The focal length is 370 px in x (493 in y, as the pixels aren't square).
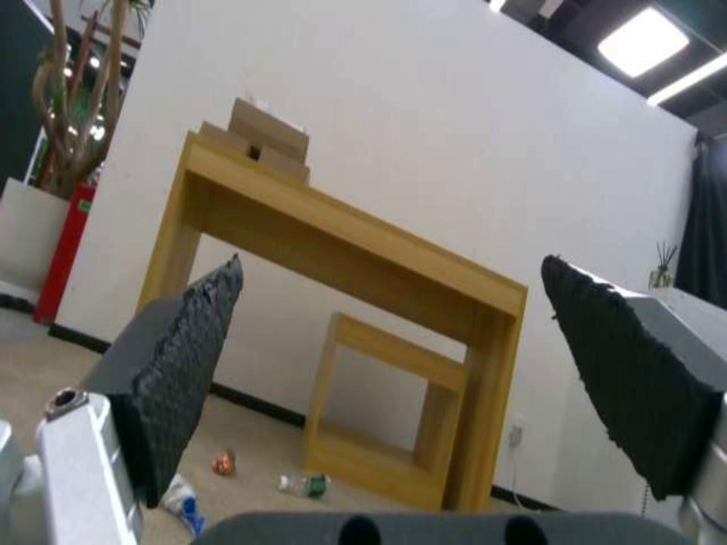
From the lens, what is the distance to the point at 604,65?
4234mm

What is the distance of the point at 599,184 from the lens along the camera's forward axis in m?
2.203

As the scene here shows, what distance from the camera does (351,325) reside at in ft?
4.702

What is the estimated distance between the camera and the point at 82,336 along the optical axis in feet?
5.392

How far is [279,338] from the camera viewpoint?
183.4cm

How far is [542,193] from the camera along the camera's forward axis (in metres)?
2.126

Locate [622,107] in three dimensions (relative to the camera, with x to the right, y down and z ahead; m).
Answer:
(1.636, -0.791, 2.265)

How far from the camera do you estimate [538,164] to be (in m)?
2.130

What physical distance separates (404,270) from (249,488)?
0.879m

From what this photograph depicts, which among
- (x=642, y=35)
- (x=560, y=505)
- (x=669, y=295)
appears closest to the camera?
(x=669, y=295)

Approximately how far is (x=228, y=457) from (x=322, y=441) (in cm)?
40.7

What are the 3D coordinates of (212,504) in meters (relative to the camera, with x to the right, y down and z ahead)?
(-0.391, 0.448, 0.933)

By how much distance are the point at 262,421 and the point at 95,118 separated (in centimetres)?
163.9

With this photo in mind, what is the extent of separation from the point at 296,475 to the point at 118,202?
1298 millimetres

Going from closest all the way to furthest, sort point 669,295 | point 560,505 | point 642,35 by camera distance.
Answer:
1. point 669,295
2. point 560,505
3. point 642,35

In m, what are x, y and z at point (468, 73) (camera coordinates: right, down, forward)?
(0.600, -0.861, 2.073)

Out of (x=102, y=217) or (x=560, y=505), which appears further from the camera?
(x=560, y=505)

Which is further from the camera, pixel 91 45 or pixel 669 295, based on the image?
pixel 91 45

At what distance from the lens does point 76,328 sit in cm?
165.5

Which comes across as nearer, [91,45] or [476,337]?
[476,337]

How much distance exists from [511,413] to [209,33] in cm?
221.1

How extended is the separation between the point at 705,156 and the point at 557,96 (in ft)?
3.533

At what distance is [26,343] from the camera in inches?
56.71
